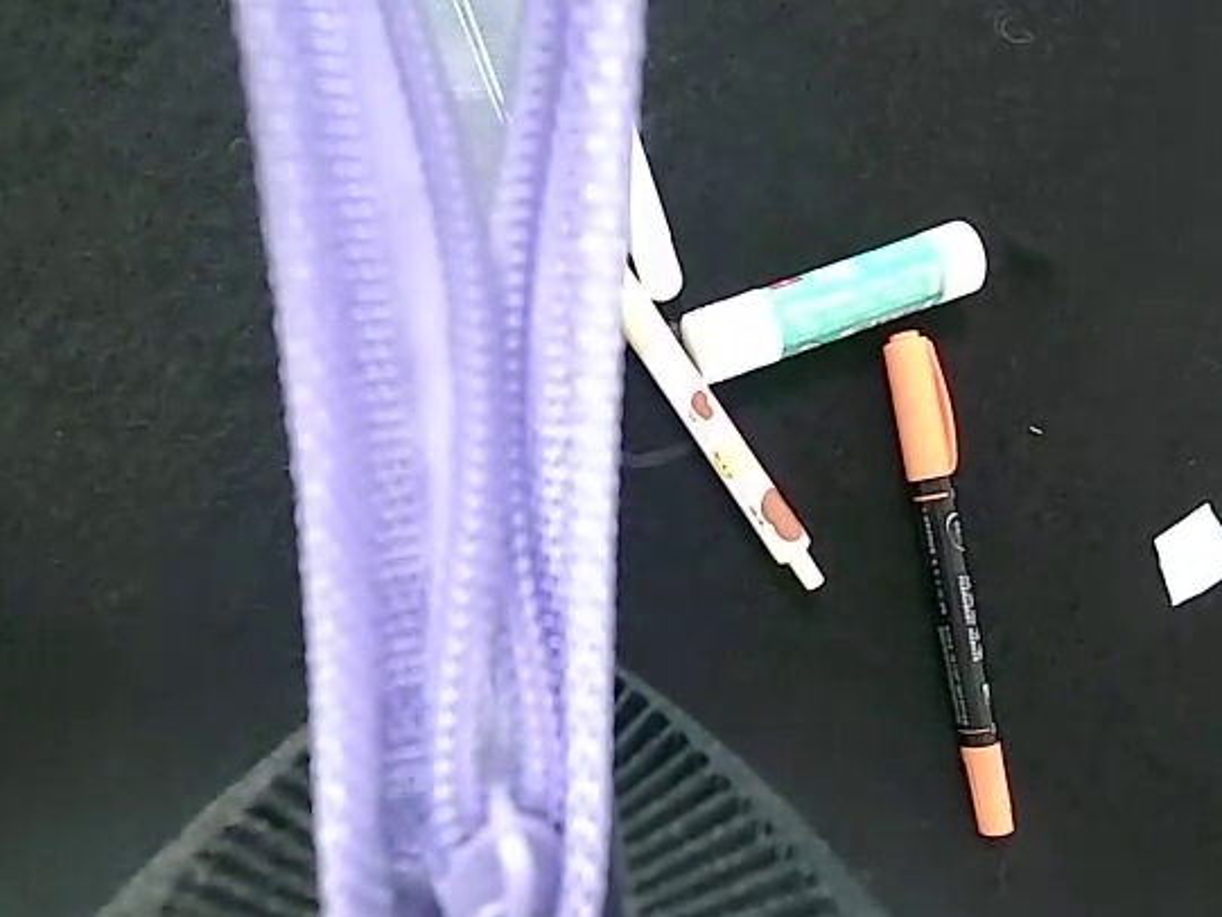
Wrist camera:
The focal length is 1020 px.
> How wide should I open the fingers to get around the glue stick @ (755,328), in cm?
The glue stick @ (755,328) measures 1.9 cm across.
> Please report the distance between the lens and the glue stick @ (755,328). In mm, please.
The distance from the camera to the glue stick @ (755,328) is 265 mm.
